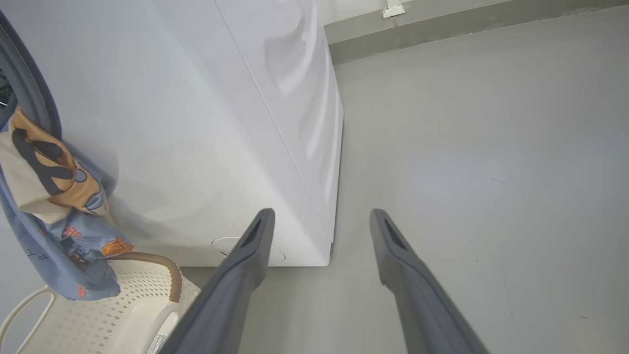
distance camera the washing machine seen at 221,98
A: 72 mm B: 33 mm C: 158 mm
C
Along the viewing direction, how far away is point 66,12?
A: 66 mm B: 119 mm
B
Estimate the real-world distance between the washing machine seen at 221,98 and point 223,123. (in mm)
17 mm.
what is distance of point 223,123 to the camera
A: 38 mm B: 166 mm C: 79 mm D: 349 mm
B
What distance separates point 564,65 from point 288,194?
A: 680 mm B: 1440 mm
A
Not the pixel distance, the real one: how far is point 66,12 from point 579,260?
A: 1086 mm B: 2262 mm C: 522 mm D: 4710 mm
C
